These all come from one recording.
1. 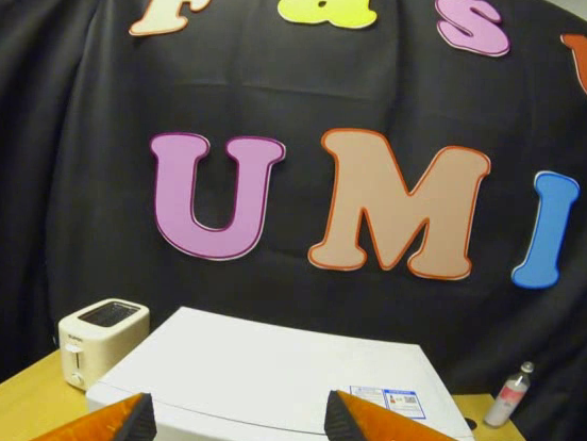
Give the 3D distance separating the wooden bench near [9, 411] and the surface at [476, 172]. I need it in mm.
Roughly 988 mm.

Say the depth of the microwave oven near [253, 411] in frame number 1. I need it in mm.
Roughly 253 mm.

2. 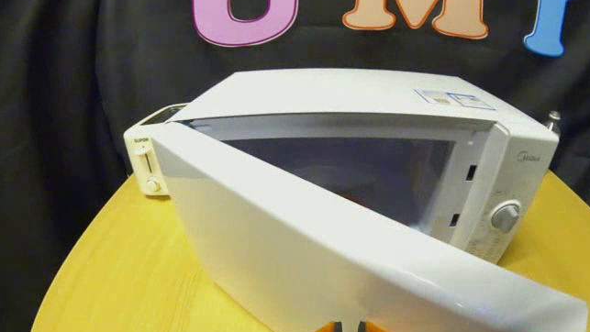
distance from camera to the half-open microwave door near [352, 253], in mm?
Roughly 115 mm.

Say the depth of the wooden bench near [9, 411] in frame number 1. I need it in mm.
Roughly 322 mm.

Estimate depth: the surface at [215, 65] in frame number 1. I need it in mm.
Roughly 681 mm.

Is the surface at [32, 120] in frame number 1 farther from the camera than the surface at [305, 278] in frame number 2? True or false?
True.

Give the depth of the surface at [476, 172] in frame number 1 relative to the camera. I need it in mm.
Roughly 602 mm.

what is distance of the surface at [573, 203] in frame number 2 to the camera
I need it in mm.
Roughly 414 mm.

